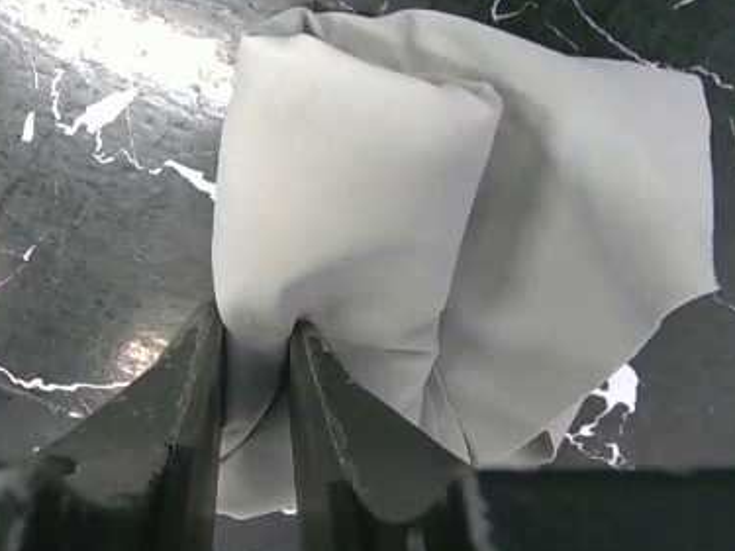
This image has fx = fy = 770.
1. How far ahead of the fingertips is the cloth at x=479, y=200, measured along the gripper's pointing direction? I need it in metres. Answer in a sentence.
Projected onto the approach axis, the distance from the fingertips to the cloth at x=479, y=200 comes to 0.01 metres.
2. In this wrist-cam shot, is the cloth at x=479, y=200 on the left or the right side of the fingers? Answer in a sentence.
Compared with the jaws, the cloth at x=479, y=200 is off to the right.
